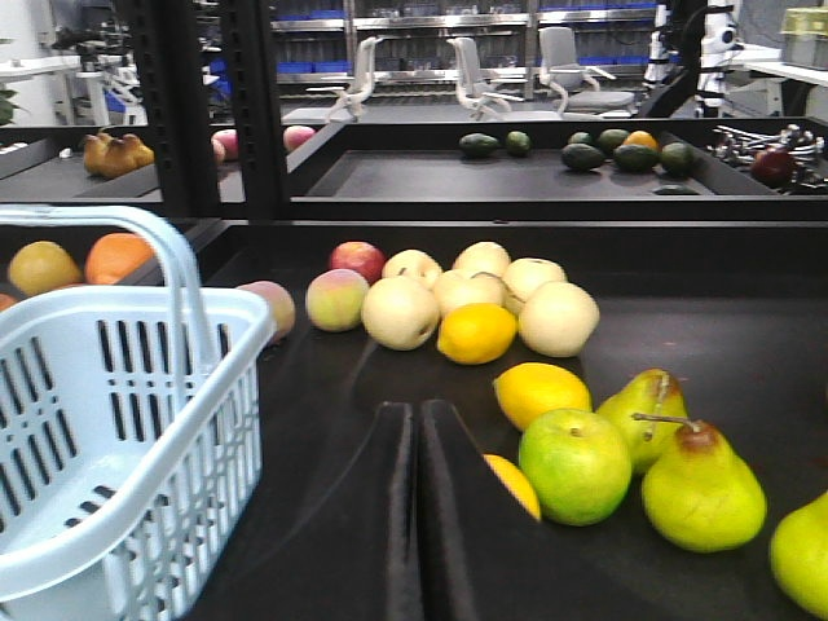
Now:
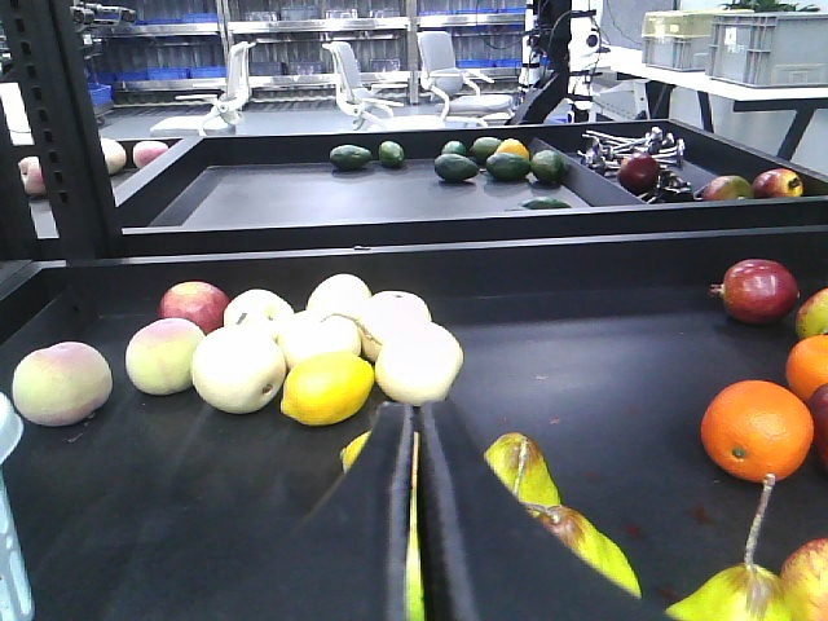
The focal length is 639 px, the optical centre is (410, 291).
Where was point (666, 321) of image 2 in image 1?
[797, 304]
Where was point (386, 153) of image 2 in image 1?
[513, 142]
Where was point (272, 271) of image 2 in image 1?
[420, 237]
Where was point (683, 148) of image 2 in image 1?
[822, 146]
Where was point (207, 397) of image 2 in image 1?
[374, 334]
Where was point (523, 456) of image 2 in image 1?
[664, 386]
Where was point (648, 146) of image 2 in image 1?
[784, 143]
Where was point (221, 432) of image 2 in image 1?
[385, 363]
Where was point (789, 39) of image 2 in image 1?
out of view
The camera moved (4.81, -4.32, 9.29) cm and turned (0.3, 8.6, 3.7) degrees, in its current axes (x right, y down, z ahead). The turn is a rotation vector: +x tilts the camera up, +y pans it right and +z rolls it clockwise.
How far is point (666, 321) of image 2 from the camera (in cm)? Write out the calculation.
Same point in image 1: (797, 304)
Lens distortion: small
Without the rotation = (797, 304) rotated by (-0.3, -8.6, -3.7) degrees = (676, 286)
Parallax in y = 286 − 321 = -35 px
Pixels from centre = 286 − 291 = -5 px
Depth = (focal length × move down − pixels from centre × move ahead) ÷ parallax = (639 × (-4.32) − (-5) × 9.29) ÷ (-35) = (-2760.48 − (-46.45)) ÷ (-35) = -2714.03 ÷ (-35) = 77.5 cm
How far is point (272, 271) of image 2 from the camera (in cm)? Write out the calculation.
Same point in image 1: (420, 237)
Lens distortion: small
Without the rotation = (420, 237) rotated by (-0.3, -8.6, -3.7) degrees = (320, 242)
Parallax in x = 320 − 272 = 48 px
Pixels from centre = 320 − 410 = -90 px
Depth = (focal length × move right − pixels from centre × move ahead) ÷ parallax = (639 × 4.81 − (-90) × 9.29) ÷ 48 = (3073.59 − (-836.1)) ÷ 48 = 3909.69 ÷ 48 = 81.5 cm
